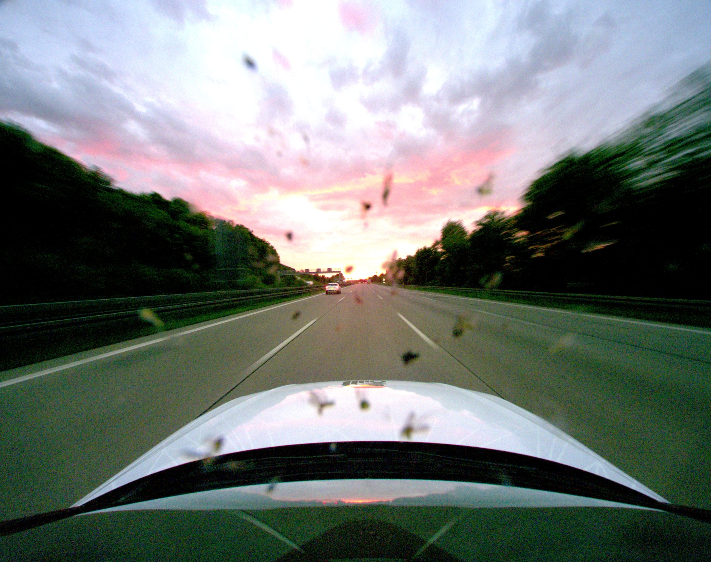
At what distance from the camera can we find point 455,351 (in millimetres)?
5822

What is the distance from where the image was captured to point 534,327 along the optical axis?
325 inches

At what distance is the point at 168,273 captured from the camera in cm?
4485

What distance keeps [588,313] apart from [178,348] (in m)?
14.9

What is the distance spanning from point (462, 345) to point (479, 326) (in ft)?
9.45

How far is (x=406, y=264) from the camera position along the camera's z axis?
77.9m

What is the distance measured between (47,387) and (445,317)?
35.4 ft

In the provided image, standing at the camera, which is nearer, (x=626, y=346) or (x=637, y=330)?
(x=626, y=346)

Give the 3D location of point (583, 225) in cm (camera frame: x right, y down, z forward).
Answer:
(1332, -318, 1590)

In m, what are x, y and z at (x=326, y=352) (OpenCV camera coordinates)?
(-0.74, 1.58, 5.83)

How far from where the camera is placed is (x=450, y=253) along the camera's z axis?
130 ft

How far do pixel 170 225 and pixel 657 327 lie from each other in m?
66.2

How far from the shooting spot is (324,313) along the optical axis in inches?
532

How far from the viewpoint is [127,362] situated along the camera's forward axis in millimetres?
5432

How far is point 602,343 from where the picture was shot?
6.17 meters

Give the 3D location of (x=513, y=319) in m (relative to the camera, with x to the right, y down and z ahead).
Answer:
(5.78, 1.50, 10.07)

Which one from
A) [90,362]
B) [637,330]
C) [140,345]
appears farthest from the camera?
[637,330]

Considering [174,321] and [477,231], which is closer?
[174,321]

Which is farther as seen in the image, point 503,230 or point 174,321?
point 503,230

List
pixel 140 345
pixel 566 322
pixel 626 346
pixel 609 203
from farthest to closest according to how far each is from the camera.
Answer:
1. pixel 609 203
2. pixel 566 322
3. pixel 140 345
4. pixel 626 346

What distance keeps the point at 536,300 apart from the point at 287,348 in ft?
50.0

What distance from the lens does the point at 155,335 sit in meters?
8.38

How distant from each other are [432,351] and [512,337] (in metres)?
2.74
